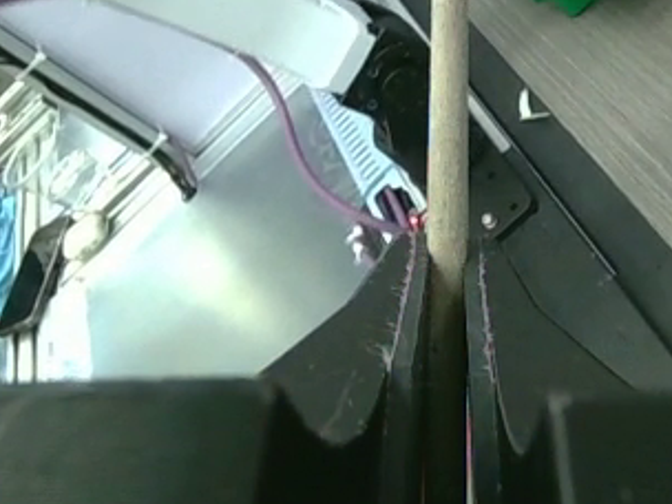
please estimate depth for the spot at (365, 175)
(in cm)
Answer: The camera is 76.2 cm from the spot at (365, 175).
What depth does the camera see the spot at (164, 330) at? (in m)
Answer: 0.865 m from the camera.
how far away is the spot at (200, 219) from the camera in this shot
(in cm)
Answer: Close to 91.6 cm.
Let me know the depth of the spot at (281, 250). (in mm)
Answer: That's 800 mm.
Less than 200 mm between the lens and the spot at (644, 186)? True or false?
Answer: False
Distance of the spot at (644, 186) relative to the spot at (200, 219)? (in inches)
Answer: Approximately 19.5 in.
